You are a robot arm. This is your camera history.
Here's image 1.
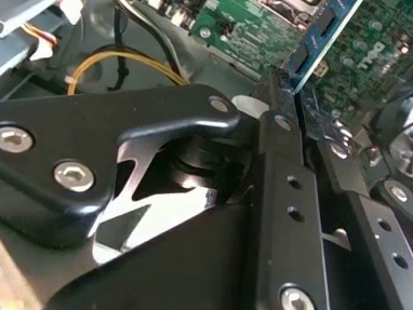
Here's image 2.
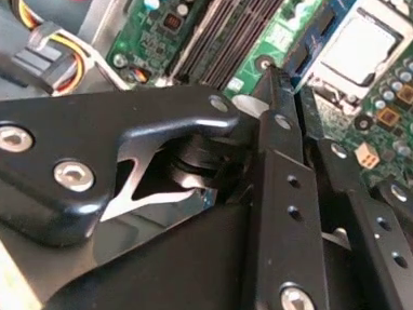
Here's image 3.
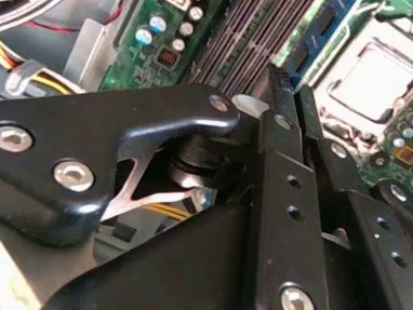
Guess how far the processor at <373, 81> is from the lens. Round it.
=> 21 cm.
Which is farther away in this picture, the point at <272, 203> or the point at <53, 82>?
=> The point at <53, 82>.
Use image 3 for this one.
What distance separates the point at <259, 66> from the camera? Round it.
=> 21 cm.
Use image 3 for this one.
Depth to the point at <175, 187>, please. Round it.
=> 11 cm.
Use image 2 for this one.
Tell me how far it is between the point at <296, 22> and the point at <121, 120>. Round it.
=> 16 cm.
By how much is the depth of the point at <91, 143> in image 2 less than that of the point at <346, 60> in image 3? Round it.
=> 12 cm.
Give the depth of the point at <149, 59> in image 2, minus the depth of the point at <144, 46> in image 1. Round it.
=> -10 cm.
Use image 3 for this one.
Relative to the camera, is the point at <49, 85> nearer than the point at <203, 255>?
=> No.
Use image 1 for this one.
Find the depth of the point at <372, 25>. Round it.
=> 31 cm.
